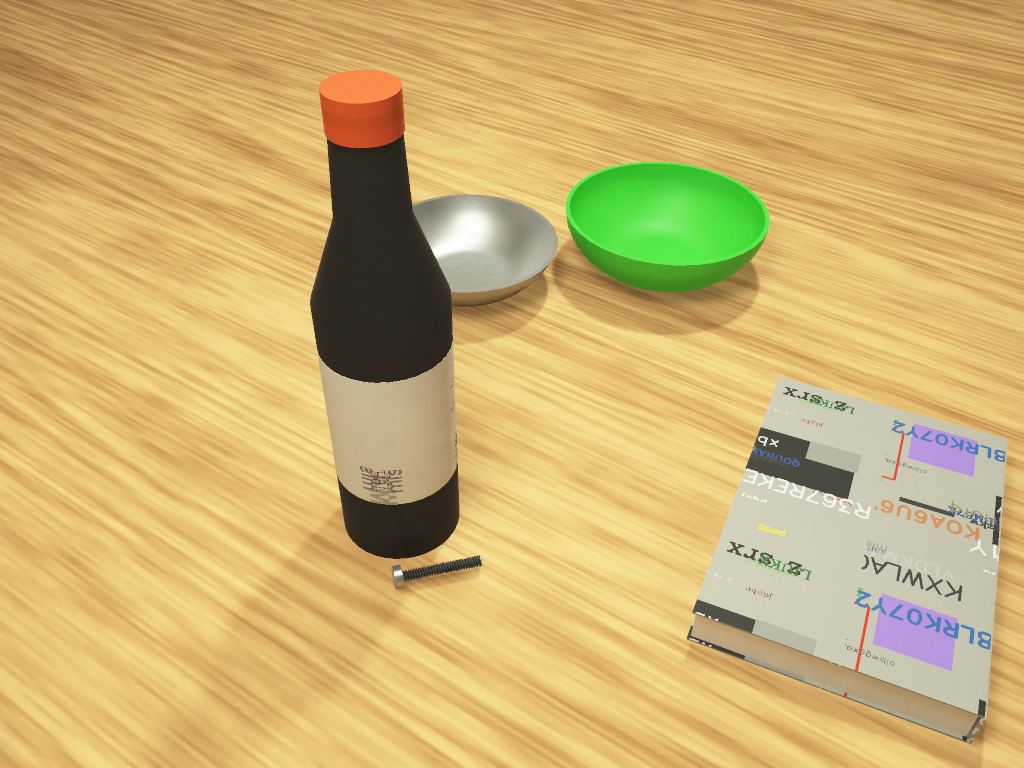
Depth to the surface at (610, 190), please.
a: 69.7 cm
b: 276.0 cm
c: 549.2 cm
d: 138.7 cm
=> a
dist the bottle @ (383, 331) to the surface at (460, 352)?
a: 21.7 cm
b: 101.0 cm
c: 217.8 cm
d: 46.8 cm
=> a
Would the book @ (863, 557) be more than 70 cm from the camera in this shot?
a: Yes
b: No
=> b
